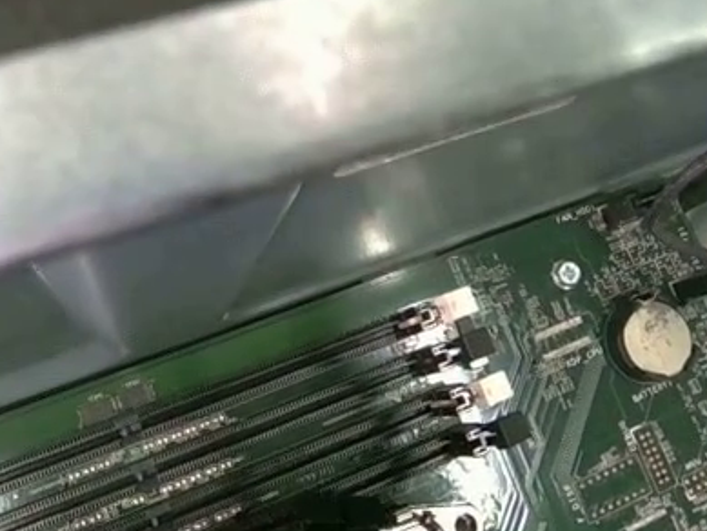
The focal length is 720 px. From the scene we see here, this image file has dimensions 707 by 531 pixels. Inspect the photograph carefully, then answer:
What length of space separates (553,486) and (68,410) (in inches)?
4.74

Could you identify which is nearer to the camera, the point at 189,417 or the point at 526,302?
the point at 189,417

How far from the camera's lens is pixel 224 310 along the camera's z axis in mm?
149

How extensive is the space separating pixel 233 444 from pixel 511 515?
71 millimetres

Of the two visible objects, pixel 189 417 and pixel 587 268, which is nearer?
pixel 189 417

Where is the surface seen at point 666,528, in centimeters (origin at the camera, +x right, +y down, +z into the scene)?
(8.0, 6.8, 19.2)

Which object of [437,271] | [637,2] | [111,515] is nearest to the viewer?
[637,2]

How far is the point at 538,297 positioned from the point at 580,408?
3.1 centimetres

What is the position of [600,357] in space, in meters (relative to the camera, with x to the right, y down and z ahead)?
(0.065, 0.024, 0.197)

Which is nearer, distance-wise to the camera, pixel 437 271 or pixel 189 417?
pixel 189 417

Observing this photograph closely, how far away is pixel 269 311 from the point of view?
0.173 m

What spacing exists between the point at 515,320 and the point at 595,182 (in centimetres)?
4.2

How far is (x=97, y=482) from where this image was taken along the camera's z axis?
15.8 cm

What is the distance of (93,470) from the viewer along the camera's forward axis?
0.519 feet

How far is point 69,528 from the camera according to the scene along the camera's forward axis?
154 millimetres

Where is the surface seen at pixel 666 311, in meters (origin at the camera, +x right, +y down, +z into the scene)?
(0.083, 0.012, 0.198)

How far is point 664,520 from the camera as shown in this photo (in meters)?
0.192

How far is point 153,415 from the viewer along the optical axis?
0.537 ft

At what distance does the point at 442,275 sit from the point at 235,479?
73 millimetres

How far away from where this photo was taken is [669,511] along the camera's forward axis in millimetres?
193

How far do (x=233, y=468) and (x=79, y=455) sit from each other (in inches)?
1.38

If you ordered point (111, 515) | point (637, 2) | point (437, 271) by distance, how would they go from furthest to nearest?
1. point (437, 271)
2. point (111, 515)
3. point (637, 2)

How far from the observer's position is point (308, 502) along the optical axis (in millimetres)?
168
